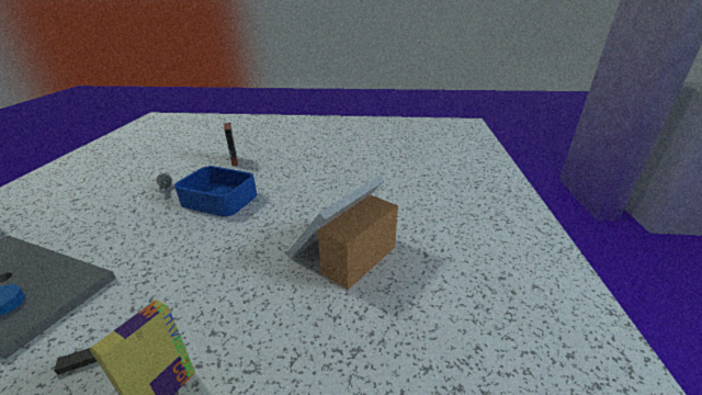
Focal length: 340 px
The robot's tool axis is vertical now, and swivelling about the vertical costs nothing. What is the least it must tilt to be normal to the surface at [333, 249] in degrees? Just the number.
90

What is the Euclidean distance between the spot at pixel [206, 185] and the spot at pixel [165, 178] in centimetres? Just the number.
5.6

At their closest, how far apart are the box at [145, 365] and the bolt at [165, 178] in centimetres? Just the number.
26.4

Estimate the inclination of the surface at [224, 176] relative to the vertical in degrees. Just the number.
0

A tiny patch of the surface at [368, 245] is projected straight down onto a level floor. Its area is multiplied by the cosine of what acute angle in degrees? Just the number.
90

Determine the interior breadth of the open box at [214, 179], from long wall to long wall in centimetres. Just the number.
5.7

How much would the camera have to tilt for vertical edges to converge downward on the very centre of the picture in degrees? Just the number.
59

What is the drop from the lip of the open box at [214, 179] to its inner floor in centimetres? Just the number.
2.4

